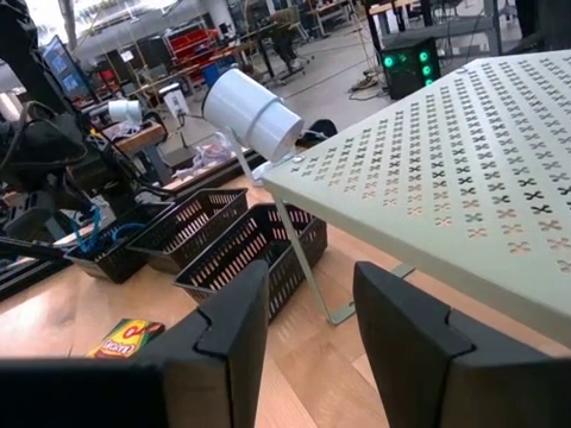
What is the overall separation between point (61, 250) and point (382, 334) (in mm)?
736

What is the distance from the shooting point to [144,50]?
3.871 metres

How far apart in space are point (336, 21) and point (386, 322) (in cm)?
532.3

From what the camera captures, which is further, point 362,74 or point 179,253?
point 362,74

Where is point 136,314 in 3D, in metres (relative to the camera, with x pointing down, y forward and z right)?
(0.124, 0.472, -0.184)

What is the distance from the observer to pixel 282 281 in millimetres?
383

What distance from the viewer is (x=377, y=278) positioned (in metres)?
0.091

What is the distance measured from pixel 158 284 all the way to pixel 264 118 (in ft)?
1.005

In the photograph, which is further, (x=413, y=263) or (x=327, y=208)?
(x=327, y=208)

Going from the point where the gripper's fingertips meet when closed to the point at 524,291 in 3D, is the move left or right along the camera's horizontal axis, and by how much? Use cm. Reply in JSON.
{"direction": "right", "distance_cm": 6.1}

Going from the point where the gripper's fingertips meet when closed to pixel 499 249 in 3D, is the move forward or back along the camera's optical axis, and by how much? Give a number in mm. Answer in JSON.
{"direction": "forward", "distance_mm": 23}

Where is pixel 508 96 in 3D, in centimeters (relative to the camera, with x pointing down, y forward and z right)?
(-7.4, 24.5, 14.1)

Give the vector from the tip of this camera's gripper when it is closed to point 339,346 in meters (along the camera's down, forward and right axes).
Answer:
(0.091, 0.210, 0.036)

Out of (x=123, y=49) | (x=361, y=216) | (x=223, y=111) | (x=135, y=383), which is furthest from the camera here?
(x=123, y=49)

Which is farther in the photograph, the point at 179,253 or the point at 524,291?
the point at 179,253

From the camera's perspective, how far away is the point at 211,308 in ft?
0.244

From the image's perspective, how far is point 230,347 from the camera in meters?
0.060

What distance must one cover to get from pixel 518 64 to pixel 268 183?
8.22 inches

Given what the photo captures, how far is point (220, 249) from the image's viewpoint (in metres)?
0.448

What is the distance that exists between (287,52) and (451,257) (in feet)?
15.988

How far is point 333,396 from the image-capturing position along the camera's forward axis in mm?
281

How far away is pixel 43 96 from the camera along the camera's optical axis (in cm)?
58.8

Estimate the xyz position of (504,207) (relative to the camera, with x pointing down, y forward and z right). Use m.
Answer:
(-0.003, 0.150, 0.085)

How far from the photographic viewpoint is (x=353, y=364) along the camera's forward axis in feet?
0.982

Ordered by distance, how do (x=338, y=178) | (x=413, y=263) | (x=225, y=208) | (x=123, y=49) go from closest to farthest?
(x=413, y=263) → (x=338, y=178) → (x=225, y=208) → (x=123, y=49)

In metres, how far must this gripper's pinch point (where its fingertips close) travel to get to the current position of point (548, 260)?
0.073

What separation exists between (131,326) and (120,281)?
0.497 feet
